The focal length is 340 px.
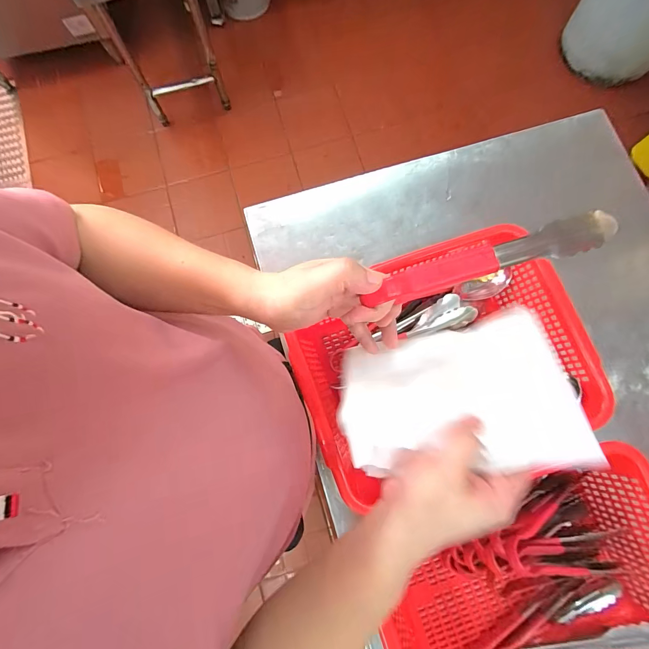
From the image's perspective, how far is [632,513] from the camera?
510mm

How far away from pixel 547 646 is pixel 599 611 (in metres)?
0.122

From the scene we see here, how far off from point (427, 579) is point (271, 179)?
163.9cm

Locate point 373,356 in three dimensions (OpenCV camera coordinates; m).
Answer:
(0.049, 0.032, 0.335)

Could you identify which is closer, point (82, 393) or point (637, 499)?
point (82, 393)

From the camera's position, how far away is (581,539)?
50.0cm

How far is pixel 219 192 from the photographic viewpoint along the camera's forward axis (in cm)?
169.0

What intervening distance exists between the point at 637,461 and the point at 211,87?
2.049 m

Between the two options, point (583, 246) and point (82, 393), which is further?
point (583, 246)

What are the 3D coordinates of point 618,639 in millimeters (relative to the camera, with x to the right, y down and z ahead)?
(410, 439, 470)

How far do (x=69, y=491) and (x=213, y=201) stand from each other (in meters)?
1.759

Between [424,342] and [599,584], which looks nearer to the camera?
[424,342]

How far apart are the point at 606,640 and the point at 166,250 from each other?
2.500ft

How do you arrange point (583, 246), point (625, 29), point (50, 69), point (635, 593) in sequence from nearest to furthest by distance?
point (583, 246)
point (635, 593)
point (625, 29)
point (50, 69)

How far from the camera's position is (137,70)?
4.906 feet

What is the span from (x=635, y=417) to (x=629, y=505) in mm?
213

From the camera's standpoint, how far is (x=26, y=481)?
149 mm

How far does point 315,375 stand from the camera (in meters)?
0.541

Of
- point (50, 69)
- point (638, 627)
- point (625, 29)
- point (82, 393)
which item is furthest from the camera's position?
point (50, 69)

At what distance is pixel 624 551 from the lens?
1.752 ft

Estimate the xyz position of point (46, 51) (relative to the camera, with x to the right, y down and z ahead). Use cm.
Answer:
(-149.4, -146.7, 181.0)

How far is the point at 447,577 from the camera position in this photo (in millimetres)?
569

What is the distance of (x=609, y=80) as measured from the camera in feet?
5.665
